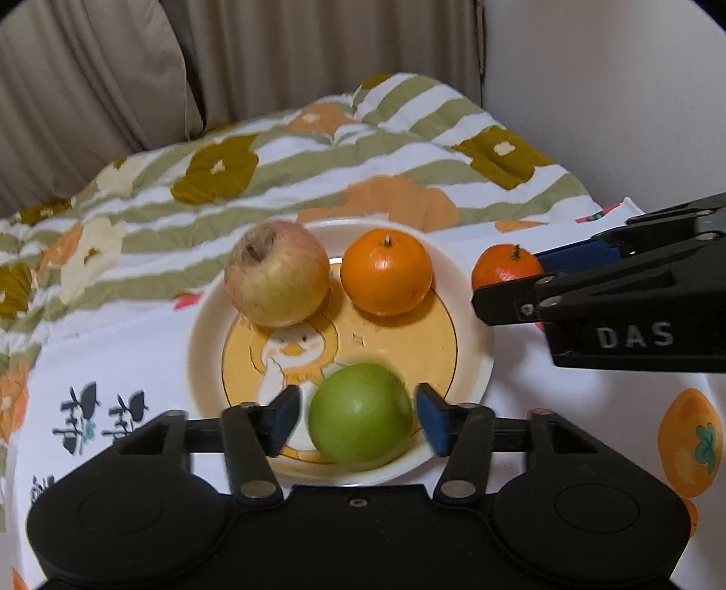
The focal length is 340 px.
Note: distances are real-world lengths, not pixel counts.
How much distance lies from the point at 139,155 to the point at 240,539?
1.240m

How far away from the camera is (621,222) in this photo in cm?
26.6

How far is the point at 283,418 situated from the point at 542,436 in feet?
0.277

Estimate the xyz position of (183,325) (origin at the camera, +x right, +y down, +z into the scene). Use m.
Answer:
(-0.150, 0.009, 0.264)

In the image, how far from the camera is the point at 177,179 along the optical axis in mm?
774

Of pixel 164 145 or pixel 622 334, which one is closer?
pixel 622 334

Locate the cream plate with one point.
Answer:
(472, 326)

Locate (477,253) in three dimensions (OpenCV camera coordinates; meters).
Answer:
(0.103, -0.053, 0.276)

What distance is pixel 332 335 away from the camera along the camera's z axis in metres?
0.233

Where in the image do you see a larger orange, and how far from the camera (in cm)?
[386,272], 20.7 cm

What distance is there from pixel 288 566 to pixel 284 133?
2.800ft

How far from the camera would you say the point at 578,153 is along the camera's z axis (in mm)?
734

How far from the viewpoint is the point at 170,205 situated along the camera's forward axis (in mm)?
714

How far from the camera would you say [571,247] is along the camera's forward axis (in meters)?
0.136

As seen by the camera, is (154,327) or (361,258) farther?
(154,327)

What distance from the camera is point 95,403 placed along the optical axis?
223 mm

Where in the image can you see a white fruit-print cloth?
(568, 409)

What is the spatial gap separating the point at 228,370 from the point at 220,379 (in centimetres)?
1.0

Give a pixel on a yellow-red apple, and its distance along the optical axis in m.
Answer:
[278,273], 0.195 m

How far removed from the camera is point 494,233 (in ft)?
0.990

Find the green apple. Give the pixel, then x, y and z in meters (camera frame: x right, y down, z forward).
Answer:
[360,415], at (0.001, 0.038, 0.125)

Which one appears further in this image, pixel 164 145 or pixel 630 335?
pixel 164 145
